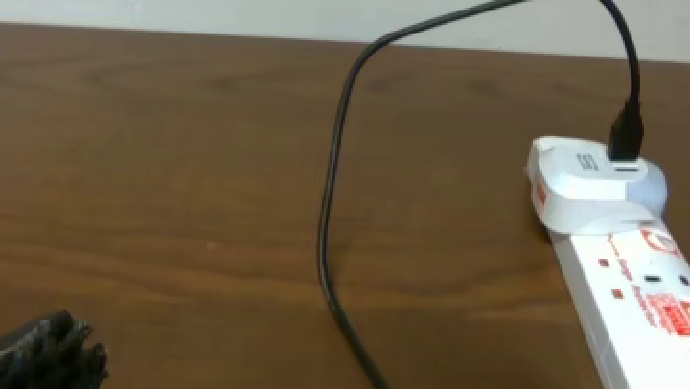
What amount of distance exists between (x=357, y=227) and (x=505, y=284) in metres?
0.093

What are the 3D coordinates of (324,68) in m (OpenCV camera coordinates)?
(-0.017, -0.113, 0.548)

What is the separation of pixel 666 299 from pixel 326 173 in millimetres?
217

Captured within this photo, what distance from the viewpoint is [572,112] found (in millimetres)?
493

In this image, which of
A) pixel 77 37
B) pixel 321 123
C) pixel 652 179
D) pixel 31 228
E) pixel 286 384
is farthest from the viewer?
pixel 77 37

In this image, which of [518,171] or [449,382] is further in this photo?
[518,171]

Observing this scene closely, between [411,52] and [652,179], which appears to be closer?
[652,179]

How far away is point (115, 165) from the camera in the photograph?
1.383ft

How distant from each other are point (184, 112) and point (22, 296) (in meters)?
0.194

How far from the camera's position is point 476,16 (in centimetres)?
56.9

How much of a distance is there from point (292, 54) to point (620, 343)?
0.390m

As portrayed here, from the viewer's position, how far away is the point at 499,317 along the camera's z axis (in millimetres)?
320

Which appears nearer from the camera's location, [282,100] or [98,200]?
[98,200]

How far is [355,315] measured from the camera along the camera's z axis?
0.321 meters

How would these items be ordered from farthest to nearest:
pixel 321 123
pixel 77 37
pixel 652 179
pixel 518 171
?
pixel 77 37, pixel 321 123, pixel 518 171, pixel 652 179

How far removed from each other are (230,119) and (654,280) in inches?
12.17

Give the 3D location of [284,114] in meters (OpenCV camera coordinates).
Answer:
(-0.046, -0.063, 0.480)

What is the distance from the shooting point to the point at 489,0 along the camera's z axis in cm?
55.7

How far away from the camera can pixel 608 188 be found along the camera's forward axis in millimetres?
327

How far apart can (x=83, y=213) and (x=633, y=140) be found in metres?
0.322

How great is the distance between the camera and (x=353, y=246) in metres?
0.362

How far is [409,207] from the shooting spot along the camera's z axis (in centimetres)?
39.1

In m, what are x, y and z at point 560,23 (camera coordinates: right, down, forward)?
(0.204, -0.161, 0.565)
